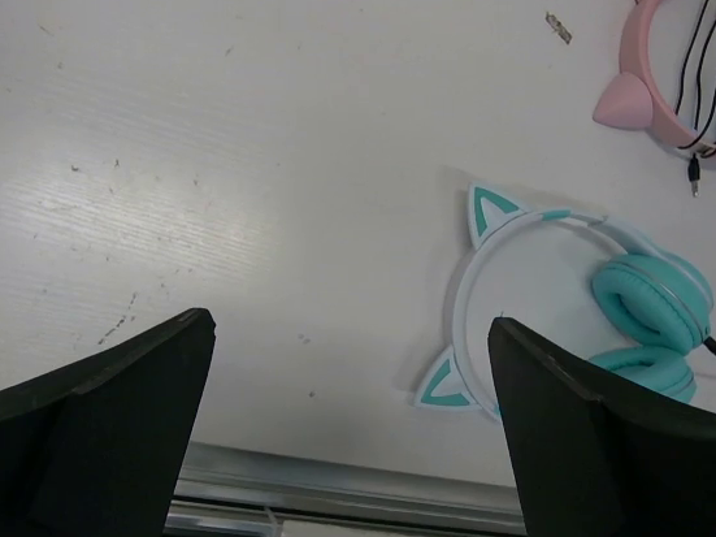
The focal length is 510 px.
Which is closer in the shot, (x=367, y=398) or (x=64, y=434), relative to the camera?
(x=64, y=434)

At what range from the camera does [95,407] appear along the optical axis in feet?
0.291

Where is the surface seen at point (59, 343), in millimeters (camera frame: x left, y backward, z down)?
(192, -329, 48)

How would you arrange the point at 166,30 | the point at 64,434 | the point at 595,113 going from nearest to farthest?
the point at 64,434, the point at 166,30, the point at 595,113

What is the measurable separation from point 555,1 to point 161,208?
0.366m

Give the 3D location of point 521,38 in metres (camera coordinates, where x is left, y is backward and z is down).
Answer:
(-0.137, -0.421, -0.192)

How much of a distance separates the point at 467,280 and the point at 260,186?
171 mm

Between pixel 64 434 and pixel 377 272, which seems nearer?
pixel 64 434

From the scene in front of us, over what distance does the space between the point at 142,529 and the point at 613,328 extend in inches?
16.49

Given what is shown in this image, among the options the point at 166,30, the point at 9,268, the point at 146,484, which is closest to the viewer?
the point at 146,484

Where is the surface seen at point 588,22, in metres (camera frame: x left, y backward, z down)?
(-0.201, -0.438, -0.215)

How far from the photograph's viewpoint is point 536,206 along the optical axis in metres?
0.418

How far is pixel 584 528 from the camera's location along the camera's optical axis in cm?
8.3

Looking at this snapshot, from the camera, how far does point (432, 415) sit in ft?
1.276

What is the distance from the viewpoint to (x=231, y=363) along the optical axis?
355 millimetres

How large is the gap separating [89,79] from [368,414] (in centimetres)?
30.0

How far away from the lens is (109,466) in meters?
0.094

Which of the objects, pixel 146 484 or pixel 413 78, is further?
pixel 413 78

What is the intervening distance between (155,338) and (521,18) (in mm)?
420

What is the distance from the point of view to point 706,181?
0.463m

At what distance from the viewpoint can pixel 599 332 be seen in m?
0.428

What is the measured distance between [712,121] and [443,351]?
0.341 meters

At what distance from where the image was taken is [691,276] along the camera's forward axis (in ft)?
1.202
